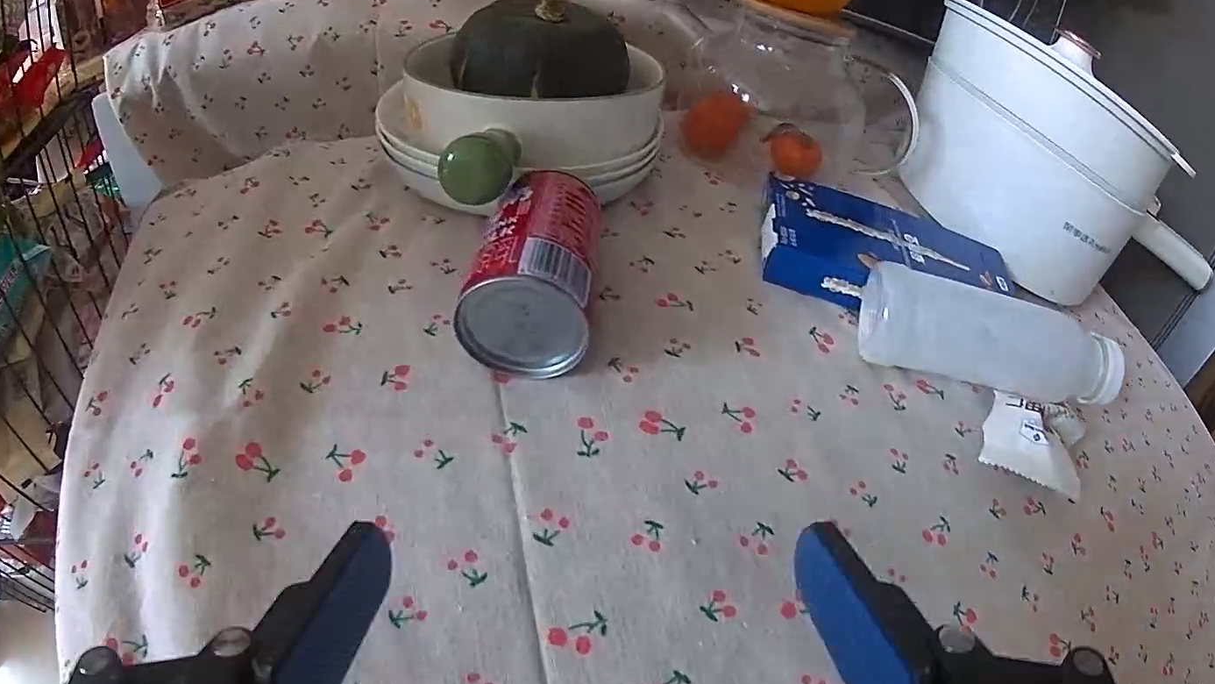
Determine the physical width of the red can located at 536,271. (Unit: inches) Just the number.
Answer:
1.8
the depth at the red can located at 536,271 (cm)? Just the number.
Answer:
18.1
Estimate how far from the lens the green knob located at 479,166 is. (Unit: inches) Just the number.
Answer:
7.9
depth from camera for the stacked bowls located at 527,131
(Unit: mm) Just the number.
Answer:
230
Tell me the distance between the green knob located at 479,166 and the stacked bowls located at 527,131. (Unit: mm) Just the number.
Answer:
45
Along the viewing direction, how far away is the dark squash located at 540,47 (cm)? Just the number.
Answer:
23.1
